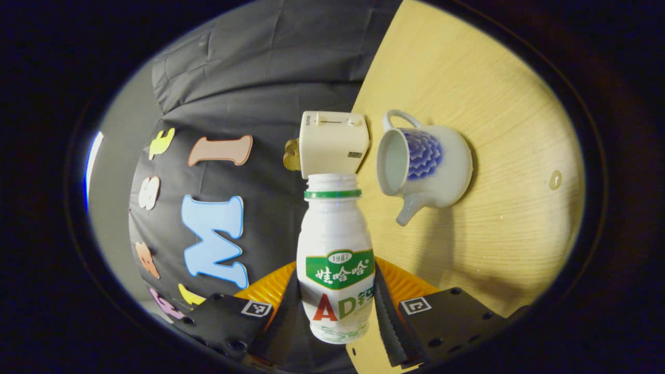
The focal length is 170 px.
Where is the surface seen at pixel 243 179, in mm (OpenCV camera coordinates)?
(-326, -42, 550)

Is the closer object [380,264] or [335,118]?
[380,264]

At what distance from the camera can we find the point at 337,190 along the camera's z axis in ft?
0.328

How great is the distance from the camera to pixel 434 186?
4.01 inches

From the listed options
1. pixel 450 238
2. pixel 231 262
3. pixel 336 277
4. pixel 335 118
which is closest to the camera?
pixel 336 277

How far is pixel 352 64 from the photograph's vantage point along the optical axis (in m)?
0.491

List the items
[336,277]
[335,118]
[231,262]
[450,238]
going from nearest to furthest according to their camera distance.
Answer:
1. [336,277]
2. [450,238]
3. [335,118]
4. [231,262]

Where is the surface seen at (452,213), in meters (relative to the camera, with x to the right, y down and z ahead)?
(0.112, 0.026, 0.125)

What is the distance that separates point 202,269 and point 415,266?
0.693 metres

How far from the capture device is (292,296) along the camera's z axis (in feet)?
0.280

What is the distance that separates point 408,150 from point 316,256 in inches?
3.77

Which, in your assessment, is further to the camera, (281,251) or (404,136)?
(281,251)

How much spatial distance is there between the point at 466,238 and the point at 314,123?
0.372m

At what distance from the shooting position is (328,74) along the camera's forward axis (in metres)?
0.504

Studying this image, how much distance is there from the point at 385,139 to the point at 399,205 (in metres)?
0.140

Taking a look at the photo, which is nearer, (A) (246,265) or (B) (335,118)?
(B) (335,118)

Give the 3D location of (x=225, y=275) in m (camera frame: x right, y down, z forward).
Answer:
(-0.388, 0.351, 0.432)

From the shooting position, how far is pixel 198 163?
0.542m

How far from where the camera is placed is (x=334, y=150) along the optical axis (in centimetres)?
37.7

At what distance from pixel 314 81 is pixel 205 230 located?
76.1 centimetres

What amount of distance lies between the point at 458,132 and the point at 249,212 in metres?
0.592

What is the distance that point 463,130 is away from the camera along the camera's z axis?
104mm

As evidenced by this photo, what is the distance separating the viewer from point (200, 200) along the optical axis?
1.624ft
